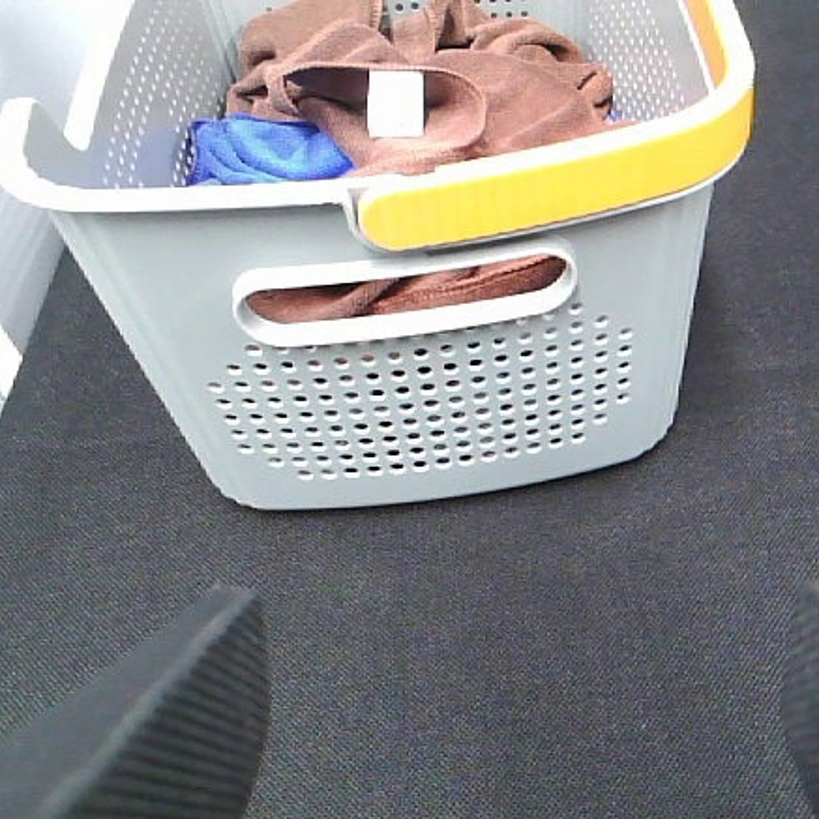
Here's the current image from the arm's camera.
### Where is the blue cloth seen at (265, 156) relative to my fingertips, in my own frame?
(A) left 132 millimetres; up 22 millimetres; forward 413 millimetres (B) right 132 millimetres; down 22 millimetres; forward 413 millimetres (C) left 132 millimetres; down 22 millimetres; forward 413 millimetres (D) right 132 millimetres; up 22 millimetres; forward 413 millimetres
A

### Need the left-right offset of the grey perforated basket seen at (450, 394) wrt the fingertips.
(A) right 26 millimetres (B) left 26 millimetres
B

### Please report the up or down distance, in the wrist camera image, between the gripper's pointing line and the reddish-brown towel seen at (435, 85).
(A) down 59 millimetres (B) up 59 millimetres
B

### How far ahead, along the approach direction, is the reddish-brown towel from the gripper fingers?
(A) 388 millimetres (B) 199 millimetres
A

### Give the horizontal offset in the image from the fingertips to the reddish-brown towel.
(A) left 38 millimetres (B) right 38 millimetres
A

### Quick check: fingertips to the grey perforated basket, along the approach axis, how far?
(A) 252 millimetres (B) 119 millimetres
A

